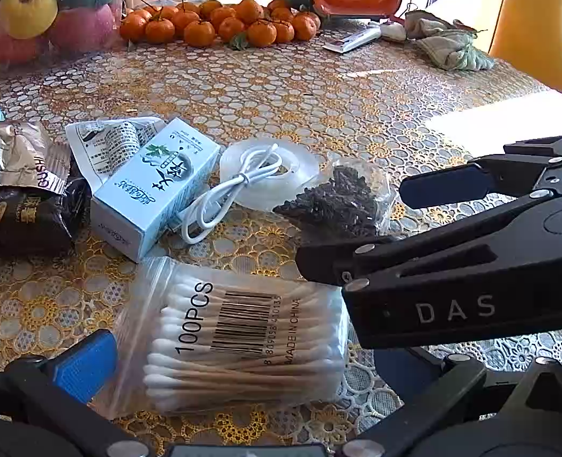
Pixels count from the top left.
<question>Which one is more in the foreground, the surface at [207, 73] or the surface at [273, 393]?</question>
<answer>The surface at [273, 393].</answer>
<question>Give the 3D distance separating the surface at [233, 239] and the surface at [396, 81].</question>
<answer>0.285 meters.</answer>
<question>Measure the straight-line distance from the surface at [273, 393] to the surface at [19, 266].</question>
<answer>0.143 meters.</answer>
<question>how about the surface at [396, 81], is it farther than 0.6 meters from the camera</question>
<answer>No.</answer>
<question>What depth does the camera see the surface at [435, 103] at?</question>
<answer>0.361 meters.</answer>
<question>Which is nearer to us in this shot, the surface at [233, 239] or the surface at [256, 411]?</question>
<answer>The surface at [256, 411].</answer>
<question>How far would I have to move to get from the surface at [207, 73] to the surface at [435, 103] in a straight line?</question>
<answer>0.223 meters.</answer>
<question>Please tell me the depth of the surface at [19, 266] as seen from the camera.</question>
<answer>0.174 meters.</answer>
